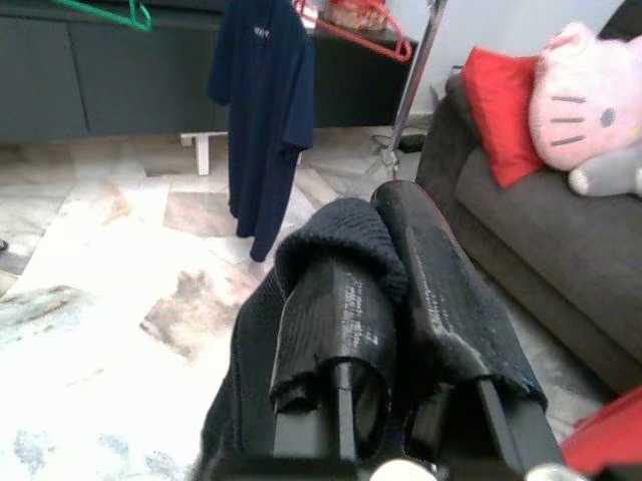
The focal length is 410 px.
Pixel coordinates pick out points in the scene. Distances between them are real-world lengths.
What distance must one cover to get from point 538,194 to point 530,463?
1.106 metres

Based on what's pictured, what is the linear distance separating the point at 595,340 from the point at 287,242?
1.139m

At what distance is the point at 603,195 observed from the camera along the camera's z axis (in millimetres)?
956

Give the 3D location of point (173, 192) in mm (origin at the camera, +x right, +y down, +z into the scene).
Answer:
(-514, -150, 1411)

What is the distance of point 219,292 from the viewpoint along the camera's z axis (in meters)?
1.103

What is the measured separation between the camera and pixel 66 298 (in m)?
1.001

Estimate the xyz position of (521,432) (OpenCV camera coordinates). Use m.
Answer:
(0.033, 0.033, 0.067)

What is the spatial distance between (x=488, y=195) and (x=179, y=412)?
3.117ft

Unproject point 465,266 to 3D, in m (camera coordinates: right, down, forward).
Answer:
(0.024, 0.005, 0.068)

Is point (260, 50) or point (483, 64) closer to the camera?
point (260, 50)

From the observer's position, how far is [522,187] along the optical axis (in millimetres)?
1060

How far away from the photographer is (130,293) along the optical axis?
1049mm

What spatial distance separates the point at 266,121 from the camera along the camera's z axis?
0.886 m

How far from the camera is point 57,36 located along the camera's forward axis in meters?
1.006

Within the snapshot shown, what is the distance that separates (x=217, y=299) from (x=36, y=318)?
413mm

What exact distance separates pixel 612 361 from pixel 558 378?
0.165 metres

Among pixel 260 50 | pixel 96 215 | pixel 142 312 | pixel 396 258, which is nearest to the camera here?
pixel 396 258

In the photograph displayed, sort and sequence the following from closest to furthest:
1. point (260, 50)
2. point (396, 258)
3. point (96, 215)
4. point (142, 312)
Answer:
point (396, 258) → point (260, 50) → point (142, 312) → point (96, 215)

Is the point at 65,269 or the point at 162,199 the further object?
the point at 162,199

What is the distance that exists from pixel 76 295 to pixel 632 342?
130.1 cm

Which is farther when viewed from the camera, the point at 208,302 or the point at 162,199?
the point at 162,199

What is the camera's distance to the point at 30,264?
1.063m

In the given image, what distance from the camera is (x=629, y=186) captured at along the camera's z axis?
939mm
